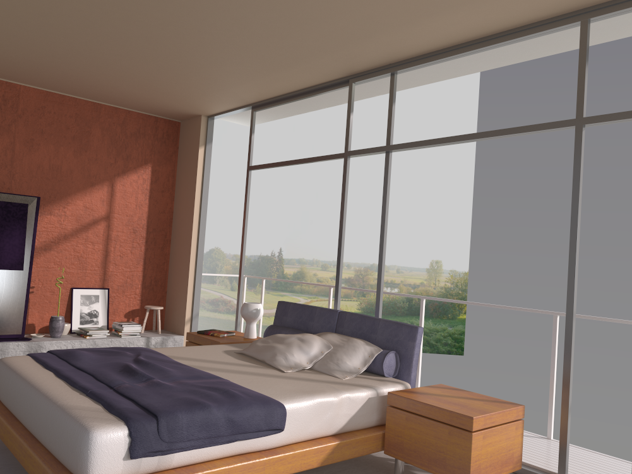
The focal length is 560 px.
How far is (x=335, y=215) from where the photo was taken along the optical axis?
79.9 ft

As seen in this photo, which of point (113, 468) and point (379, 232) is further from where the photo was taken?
point (379, 232)

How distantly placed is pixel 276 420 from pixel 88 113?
211 inches

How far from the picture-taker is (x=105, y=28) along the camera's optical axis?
4633 mm

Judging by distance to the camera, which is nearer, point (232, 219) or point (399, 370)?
point (399, 370)

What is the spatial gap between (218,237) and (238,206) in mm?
1556

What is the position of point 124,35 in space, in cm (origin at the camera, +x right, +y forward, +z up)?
(-164, 477, 172)

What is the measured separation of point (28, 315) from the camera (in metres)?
6.55

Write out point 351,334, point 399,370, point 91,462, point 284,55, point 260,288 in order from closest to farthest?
point 91,462 → point 399,370 → point 351,334 → point 284,55 → point 260,288

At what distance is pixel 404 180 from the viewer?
80.4ft

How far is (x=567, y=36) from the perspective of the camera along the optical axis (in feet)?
13.7

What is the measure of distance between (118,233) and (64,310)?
3.75 feet

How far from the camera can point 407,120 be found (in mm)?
24602

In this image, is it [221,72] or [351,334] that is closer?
[351,334]

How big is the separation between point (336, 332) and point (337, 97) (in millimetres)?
2772

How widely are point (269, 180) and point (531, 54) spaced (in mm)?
20143

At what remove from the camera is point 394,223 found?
80.0ft

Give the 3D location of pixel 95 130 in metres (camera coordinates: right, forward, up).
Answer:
(-2.77, 7.01, 1.33)

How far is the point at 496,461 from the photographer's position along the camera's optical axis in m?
3.24

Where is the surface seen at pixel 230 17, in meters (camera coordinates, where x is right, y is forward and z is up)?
(-0.65, 4.25, 1.67)

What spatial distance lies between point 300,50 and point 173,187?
3.55 m

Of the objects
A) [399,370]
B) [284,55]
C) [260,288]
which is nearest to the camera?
[399,370]

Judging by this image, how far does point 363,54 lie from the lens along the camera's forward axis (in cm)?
482
